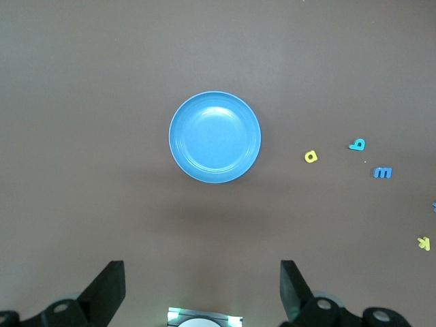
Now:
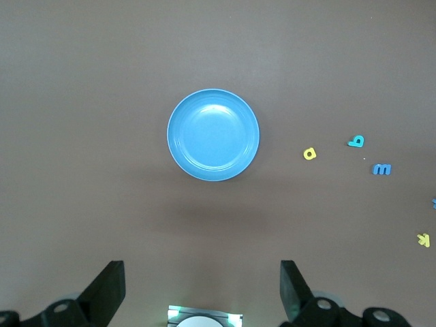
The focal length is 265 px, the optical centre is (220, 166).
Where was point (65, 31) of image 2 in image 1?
[68, 33]
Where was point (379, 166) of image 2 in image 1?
[379, 169]
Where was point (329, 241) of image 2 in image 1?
[329, 244]
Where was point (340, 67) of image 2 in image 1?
[341, 71]
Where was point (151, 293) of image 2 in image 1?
[151, 295]
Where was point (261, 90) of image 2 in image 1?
[263, 93]
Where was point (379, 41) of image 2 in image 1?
[380, 45]
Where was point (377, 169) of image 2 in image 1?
[378, 173]
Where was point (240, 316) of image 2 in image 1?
[240, 318]
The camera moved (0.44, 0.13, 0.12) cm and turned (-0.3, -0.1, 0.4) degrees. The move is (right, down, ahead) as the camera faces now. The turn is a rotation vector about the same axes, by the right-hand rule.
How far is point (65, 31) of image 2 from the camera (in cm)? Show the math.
Same point in image 1: (68, 33)
Lens distortion: small
With the camera's turn undone = (68, 33) rotated by (0.3, 0.1, -0.4) degrees = (67, 32)
Shift in x = 67 − 65 = 2 px, too small to triangulate
Depth ≈ 55.3 cm
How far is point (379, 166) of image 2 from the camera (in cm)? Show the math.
Same point in image 1: (379, 169)
Lens distortion: small
With the camera's turn undone = (379, 169) rotated by (0.3, 0.1, -0.4) degrees = (380, 167)
Shift in x = 380 − 379 = 1 px, too small to triangulate
Depth ≈ 58.9 cm
